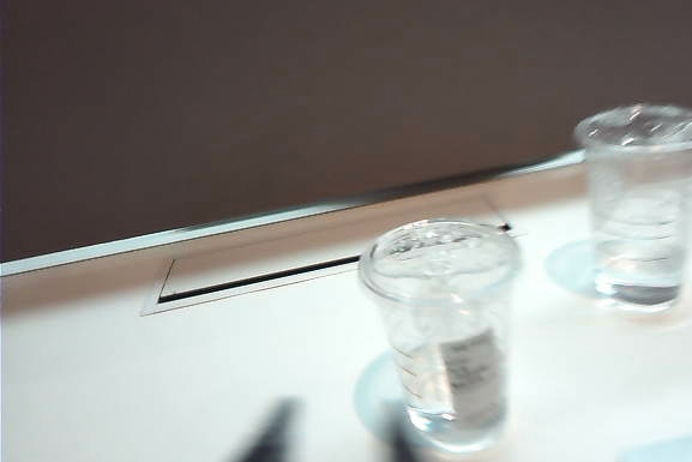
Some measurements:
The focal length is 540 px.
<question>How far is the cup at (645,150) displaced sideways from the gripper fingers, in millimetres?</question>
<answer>180 to the right</answer>
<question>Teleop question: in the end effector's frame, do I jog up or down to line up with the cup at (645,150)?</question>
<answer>down</answer>
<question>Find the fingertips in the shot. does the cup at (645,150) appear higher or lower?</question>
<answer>higher</answer>
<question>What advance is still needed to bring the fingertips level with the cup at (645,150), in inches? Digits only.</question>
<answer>11.2</answer>
